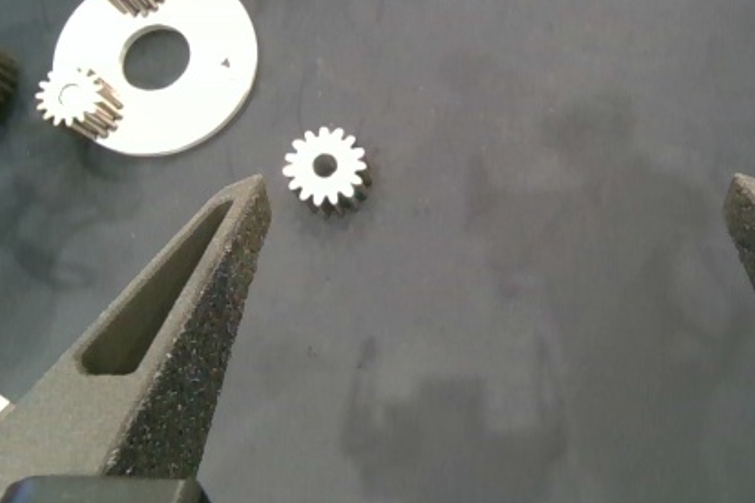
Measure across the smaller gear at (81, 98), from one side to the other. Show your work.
Real span ≈ 3.8 cm
Edge pixels: (70, 128), (92, 72)
Apparent span = √((92 - 70)² + (128 - 72)²) = 60 px
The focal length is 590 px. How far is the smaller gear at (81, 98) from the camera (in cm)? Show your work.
Distance = focal length · real span / apparent span = 590 · 3.8 / 60 = 37.4 cm
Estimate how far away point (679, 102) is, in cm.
39.9
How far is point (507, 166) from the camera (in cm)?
39.0
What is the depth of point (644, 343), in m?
0.364
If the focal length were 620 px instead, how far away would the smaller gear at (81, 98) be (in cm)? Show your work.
Distance = focal length · real span / apparent span = 620 · 3.8 / 60 = 39.3 cm
